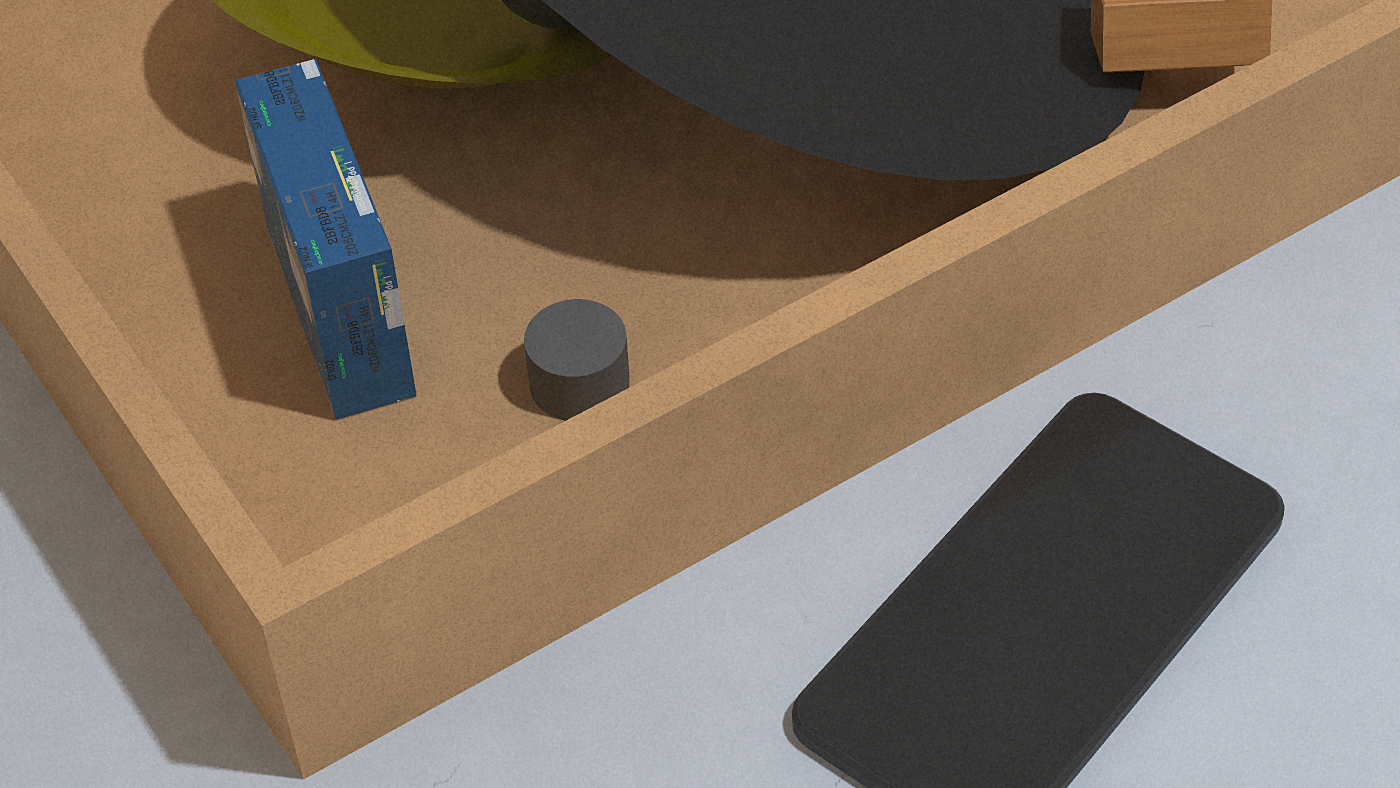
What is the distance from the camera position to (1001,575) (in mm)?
768

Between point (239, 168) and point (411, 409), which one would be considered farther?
point (239, 168)

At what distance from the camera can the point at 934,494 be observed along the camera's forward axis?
798mm

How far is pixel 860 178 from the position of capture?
2.881 feet

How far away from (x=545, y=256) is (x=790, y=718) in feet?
0.626

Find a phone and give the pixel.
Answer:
(1041, 609)

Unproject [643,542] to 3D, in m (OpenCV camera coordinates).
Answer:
(-0.016, 0.042, 0.760)

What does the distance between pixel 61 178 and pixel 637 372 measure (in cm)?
21.3

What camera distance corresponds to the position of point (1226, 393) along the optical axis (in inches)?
32.26

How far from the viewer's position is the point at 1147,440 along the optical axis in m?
0.798

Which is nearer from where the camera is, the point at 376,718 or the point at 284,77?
the point at 376,718

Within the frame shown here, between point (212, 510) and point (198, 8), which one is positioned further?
point (198, 8)

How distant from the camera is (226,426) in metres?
0.818

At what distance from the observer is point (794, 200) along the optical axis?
0.873 meters

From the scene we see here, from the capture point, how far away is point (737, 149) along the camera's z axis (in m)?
0.888

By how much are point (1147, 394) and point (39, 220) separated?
1.107ft

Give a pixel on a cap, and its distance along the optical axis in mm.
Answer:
[575, 357], 803 mm

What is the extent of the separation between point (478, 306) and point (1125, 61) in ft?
0.743

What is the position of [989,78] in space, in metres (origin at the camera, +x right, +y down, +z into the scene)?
(0.096, -0.104, 0.879)
